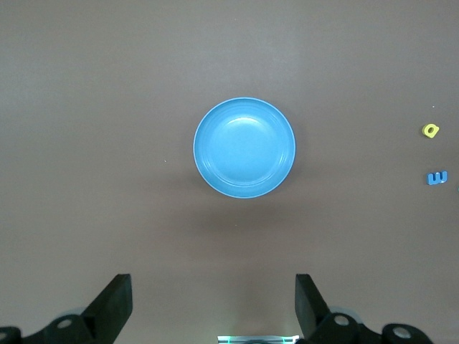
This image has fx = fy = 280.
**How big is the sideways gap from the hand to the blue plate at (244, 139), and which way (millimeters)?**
36 millimeters to the right or so.

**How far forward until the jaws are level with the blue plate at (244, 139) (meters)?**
It's 0.399 meters.

